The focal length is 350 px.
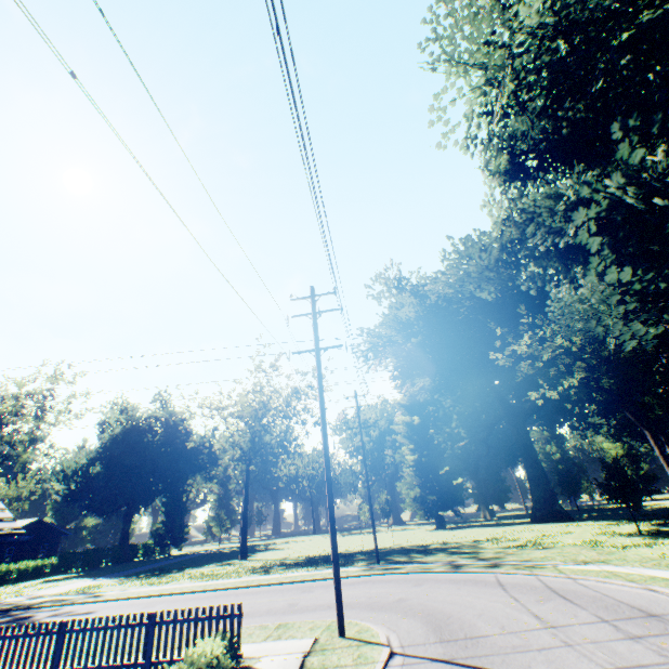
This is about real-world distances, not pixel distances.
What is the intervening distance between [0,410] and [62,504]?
54516mm

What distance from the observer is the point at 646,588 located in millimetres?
11446

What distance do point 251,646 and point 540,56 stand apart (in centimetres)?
2408

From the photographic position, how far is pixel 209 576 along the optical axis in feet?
84.3

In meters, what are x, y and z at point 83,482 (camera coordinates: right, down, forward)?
(-35.63, 21.02, 48.99)

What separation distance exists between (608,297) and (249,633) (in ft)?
94.7

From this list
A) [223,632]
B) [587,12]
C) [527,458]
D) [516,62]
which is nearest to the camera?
[223,632]

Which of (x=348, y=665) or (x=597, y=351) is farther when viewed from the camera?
(x=597, y=351)

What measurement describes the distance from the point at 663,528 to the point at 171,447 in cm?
6338

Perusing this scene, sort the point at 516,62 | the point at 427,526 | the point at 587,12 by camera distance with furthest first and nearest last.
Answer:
1. the point at 427,526
2. the point at 516,62
3. the point at 587,12

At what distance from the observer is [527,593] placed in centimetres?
1234

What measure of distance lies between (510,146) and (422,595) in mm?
21587

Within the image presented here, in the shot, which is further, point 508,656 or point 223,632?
point 223,632

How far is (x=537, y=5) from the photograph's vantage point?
15.7 m

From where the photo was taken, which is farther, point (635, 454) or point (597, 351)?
point (635, 454)

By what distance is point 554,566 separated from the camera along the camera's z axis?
15.9m

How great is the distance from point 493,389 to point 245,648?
39691 mm

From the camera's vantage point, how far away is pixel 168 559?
160ft

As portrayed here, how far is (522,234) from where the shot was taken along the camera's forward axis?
22412 mm

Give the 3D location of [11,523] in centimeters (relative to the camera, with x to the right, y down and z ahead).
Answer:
(-769, 449, 818)

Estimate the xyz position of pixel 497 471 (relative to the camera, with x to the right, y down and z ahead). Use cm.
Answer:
(2930, 2469, 6281)

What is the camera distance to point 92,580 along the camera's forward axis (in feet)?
104

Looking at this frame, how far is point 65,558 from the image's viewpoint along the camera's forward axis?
44109mm
